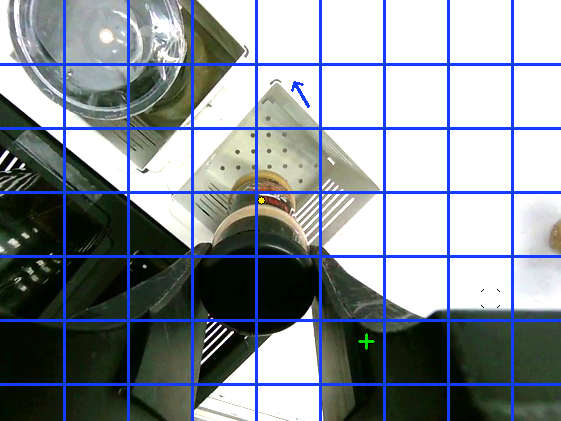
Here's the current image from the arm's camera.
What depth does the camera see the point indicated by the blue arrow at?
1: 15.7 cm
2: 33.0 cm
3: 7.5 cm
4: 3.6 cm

1

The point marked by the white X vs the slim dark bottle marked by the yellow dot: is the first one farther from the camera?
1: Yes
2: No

1

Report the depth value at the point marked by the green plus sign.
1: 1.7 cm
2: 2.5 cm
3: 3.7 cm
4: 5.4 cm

4

